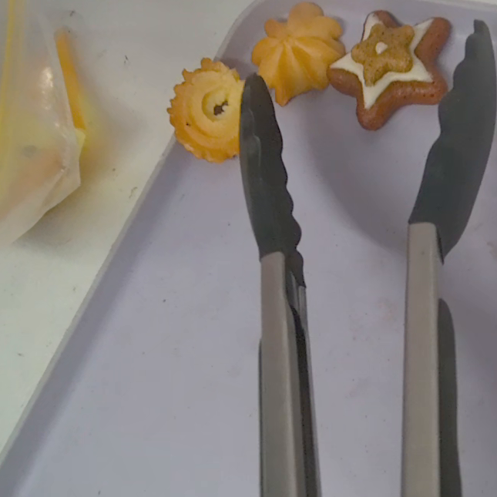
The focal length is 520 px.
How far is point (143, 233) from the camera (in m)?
0.23
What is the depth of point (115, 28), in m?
0.28
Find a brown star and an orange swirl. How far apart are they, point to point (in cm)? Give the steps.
Brown star: pixel (389, 67), depth ≈ 20.9 cm
Orange swirl: pixel (297, 58), depth ≈ 22.4 cm
Gap across the image ≈ 3.8 cm
Depth gap = 22.4 - 20.9 = 1.5 cm
Straight-line distance = sqrt(gap across the image^2 + depth gap^2) = sqrt(3.8^2 + 1.5^2) = 4.1 cm
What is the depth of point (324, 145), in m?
0.22
